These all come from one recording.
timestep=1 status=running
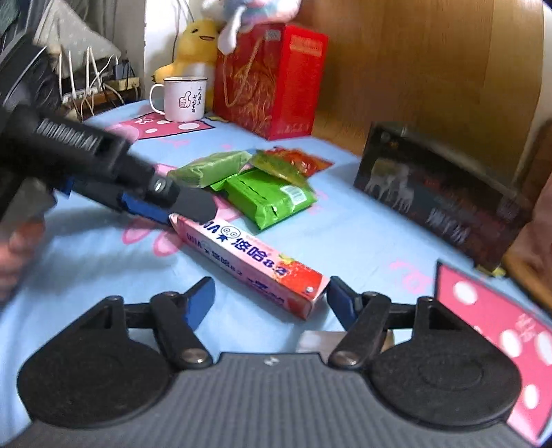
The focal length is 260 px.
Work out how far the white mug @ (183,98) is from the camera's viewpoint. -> Around 436 millimetres
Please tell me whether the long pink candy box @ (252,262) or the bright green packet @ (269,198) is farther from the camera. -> The bright green packet
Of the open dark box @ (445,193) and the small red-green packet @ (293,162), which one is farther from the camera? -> The small red-green packet
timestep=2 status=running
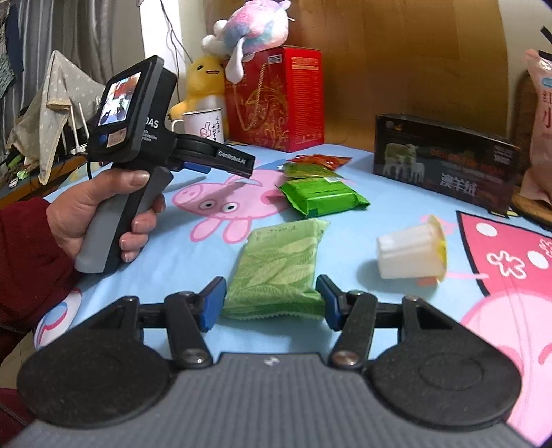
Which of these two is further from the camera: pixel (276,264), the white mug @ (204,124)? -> The white mug @ (204,124)
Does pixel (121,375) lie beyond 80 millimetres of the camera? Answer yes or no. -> No
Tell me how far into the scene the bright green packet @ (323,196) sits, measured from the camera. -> Around 248 millimetres
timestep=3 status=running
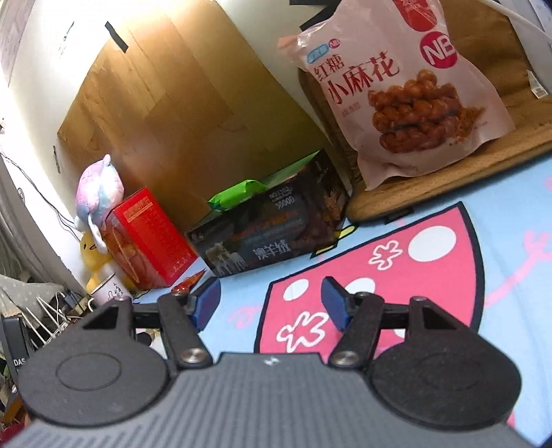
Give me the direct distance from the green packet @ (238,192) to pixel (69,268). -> Around 888 millimetres
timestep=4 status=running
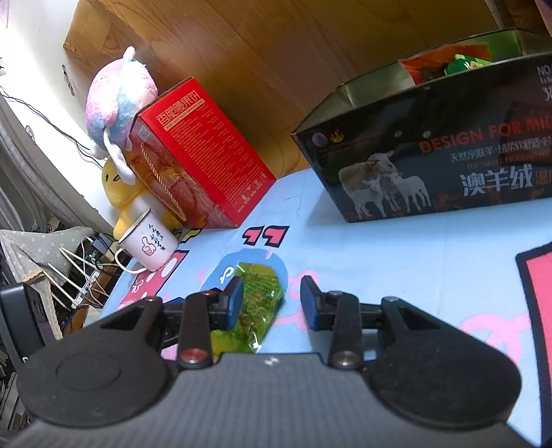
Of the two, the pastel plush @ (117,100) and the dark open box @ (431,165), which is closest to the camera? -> The dark open box
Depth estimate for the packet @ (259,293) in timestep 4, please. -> Around 182 millimetres
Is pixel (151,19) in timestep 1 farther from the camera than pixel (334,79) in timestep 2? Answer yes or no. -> Yes
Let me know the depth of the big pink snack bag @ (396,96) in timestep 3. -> Around 232 millimetres
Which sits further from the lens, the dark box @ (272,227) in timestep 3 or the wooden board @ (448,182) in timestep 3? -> The dark box
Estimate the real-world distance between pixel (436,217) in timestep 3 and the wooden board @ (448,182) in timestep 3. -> Around 44 millimetres
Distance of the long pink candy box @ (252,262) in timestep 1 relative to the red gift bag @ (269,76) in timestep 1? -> Around 335 millimetres
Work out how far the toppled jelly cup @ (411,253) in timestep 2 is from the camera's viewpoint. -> Around 146 millimetres
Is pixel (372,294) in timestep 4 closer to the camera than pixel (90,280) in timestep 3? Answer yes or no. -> Yes
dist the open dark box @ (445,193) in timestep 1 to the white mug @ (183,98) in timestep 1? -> Around 462 millimetres
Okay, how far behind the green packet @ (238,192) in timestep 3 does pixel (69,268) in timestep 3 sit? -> Around 459 millimetres
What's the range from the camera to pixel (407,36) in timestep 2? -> Around 319 millimetres
